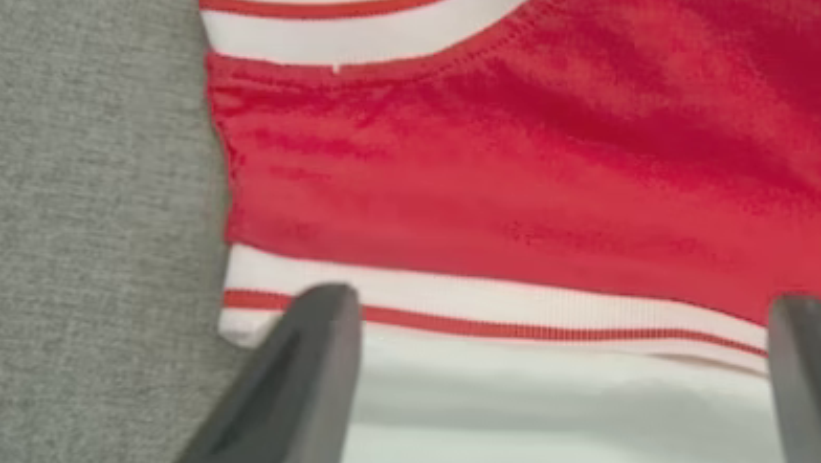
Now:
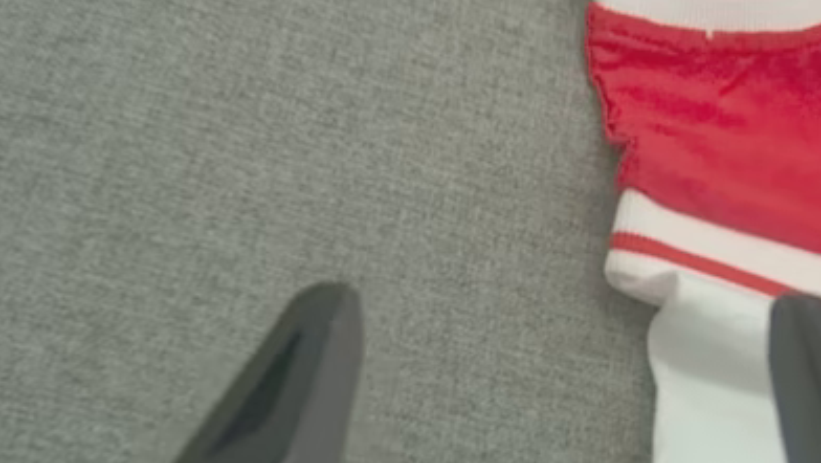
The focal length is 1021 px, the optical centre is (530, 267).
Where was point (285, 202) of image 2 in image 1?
out of view
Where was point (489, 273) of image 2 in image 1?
[168, 376]
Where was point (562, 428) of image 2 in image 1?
out of view
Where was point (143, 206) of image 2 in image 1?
out of view
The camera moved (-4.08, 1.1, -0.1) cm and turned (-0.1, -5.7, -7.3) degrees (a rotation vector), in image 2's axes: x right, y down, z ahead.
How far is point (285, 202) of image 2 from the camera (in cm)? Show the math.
Same point in image 1: out of view, so can't triangulate
Depth by eye ≈ 18.6 cm
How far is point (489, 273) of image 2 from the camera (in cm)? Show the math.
Same point in image 1: (168, 376)
Lens distortion: small
With the camera's turn undone = (168, 376) rotated by (0.1, 5.7, 7.3) degrees = (268, 332)
Disparity in x = 268 − 489 = -221 px
Pixels from centre = 268 − 530 = -262 px
Depth = (focal length × move right − pixels from centre × move ahead) ÷ disparity = (1021 × (-4.08) − (-262) × (-0.1)) ÷ (-221) = (-4165.68 − 26.2) ÷ (-221) = -4191.88 ÷ (-221) = 19.0 cm
